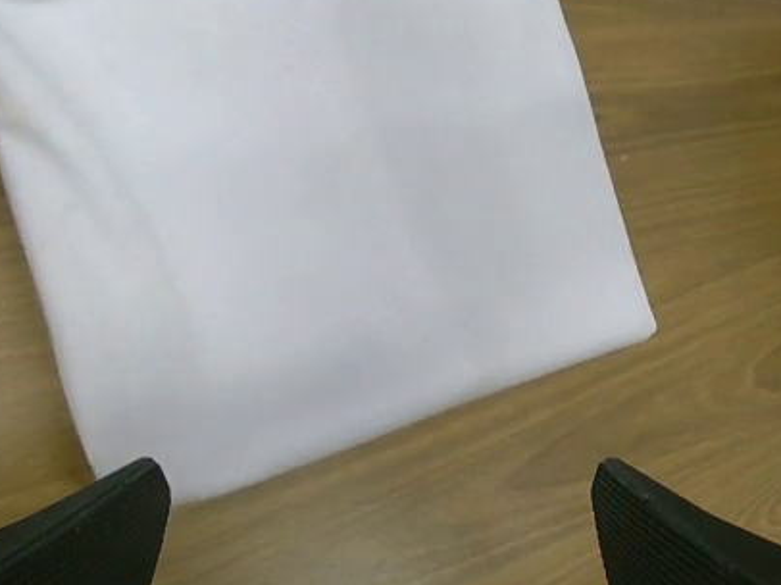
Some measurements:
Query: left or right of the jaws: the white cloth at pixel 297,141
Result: Left
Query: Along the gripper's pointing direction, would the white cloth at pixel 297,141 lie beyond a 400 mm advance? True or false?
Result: False
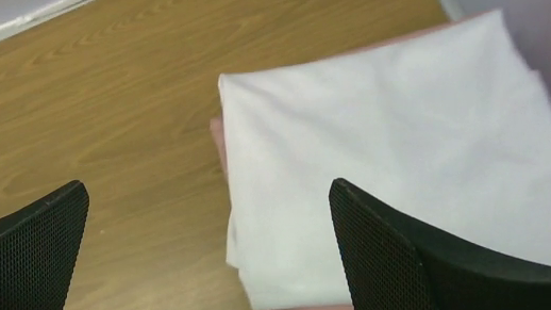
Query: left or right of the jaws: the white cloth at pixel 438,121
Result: Right
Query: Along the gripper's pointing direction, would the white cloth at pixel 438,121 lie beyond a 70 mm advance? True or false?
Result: True
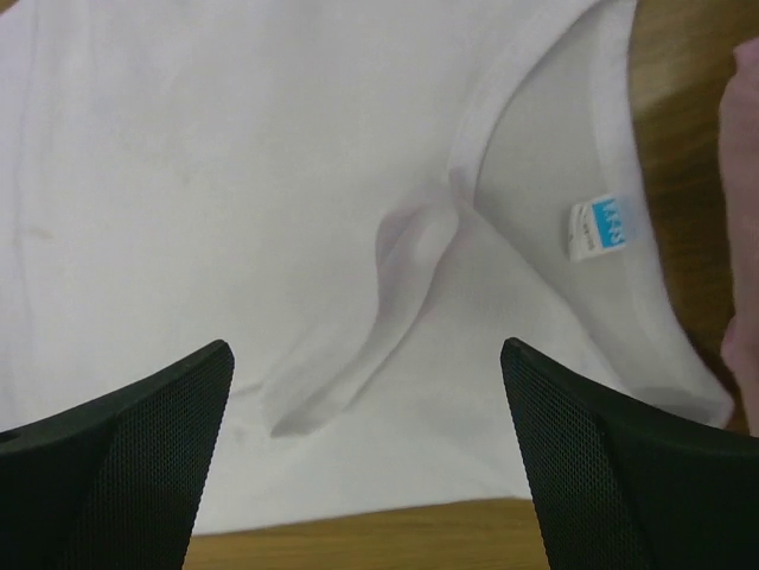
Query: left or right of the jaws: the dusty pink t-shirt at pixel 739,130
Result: Right
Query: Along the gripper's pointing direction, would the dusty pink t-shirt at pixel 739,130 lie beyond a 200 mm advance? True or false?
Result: False
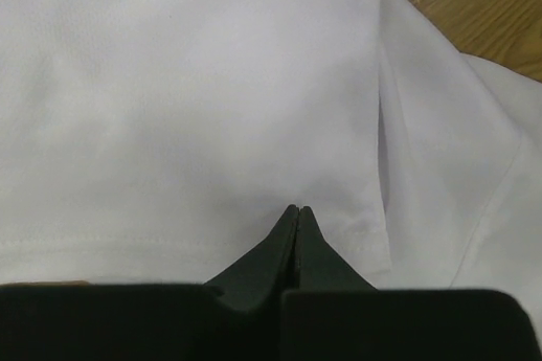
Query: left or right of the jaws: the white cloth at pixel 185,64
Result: Left
